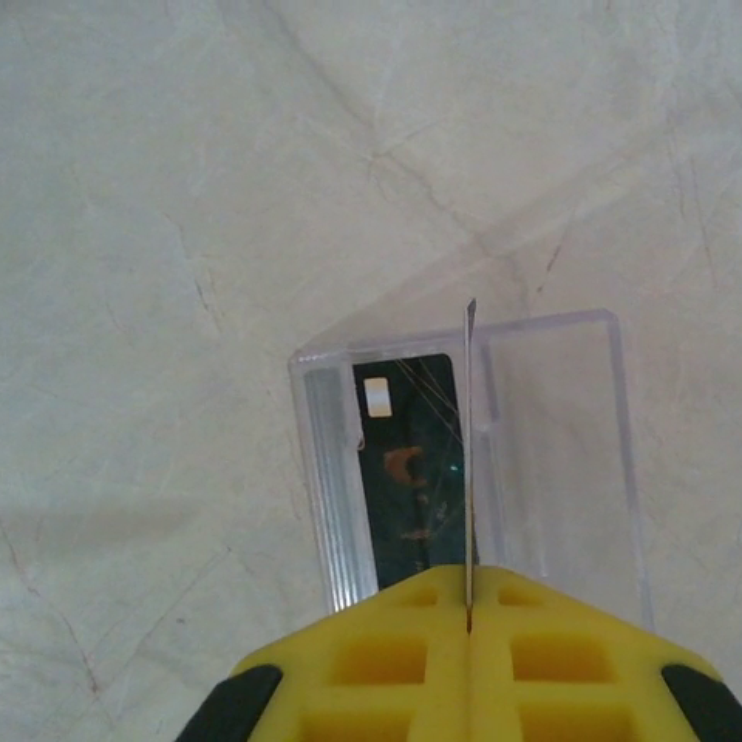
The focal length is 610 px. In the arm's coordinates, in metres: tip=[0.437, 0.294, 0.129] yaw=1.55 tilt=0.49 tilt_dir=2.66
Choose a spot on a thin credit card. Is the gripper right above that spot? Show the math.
Thin credit card: at (410, 455)
Spot straight below the gripper: (395, 482)
Error right in the image ≈ 0.004 m
Error up in the image ≈ 0.008 m
Image right, in the arm's axes = (cos(yaw), sin(yaw)) = (cos(1.55), sin(1.55)) = (0.021, 1.000)
Image up, in the arm's axes = (-sin(yaw), cos(yaw)) = (-1.000, 0.021)
Move = error right · image right + error up · image up = 0.004 · (0.021, 1.000) + 0.008 · (-1.000, 0.021) = (-0.008, 0.004) m
Target = tip + move = (0.437, 0.294) + (-0.008, 0.004) = (0.429, 0.298) m
Distance to move = √((-0.008)² + 0.004²) = 0.009 m
Lined up (within 0.02 m)? 0.009 < 0.02, so yes
